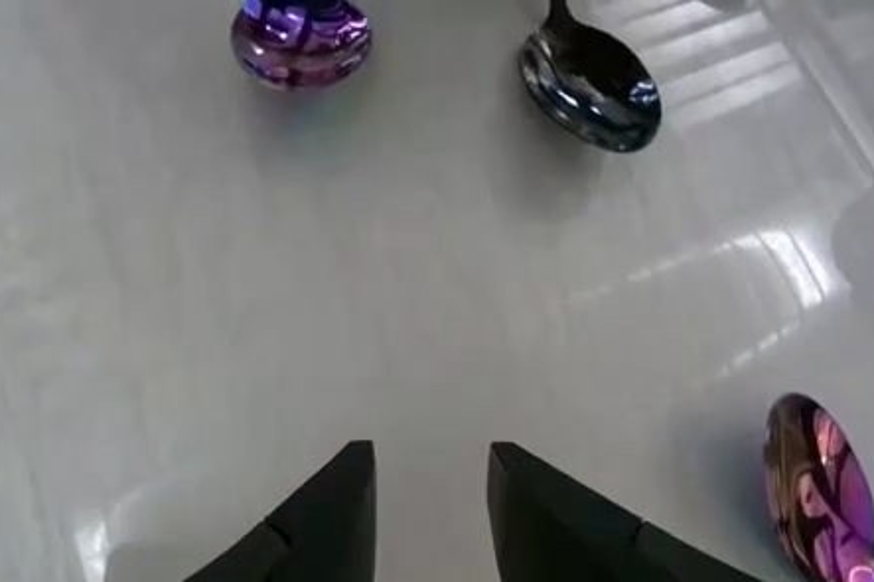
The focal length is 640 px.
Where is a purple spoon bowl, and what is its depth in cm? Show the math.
Location: (302, 38)
Edges: (231, 43), (369, 43)
Size in pixels = 369 - 231 = 138 px
True size ≈ 4.1 cm
Distance from the camera = focal length · true size / size in pixels = 640 · 4.1 / 138 = 19.0 cm
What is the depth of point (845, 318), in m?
0.23
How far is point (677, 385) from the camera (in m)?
0.21
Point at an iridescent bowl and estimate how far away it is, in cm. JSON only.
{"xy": [821, 490], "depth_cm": 18.3}
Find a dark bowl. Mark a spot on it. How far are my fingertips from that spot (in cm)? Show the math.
Where the fingertips would meet: at (432, 470), depth ≈ 11.0 cm
Dark bowl: at (586, 87), depth ≈ 20.4 cm
Forward = object depth - fingertip depth = 20.4 - 11.0 = 9.4 cm
Right of the fingertips ≈ 5.9 cm
Down from the fingertips ≈ -10.6 cm
Straight-line distance = √(forward² + right² + down²) = √(9.4² + 5.9² + (-10.6)²) = 15.3 cm
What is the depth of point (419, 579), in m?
0.18
